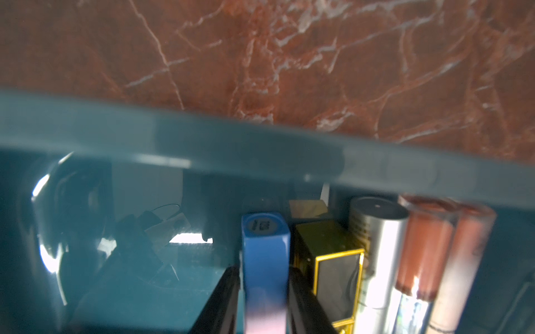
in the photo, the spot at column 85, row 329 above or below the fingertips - below
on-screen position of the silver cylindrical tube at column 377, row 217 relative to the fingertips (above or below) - above
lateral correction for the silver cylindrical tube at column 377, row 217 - right
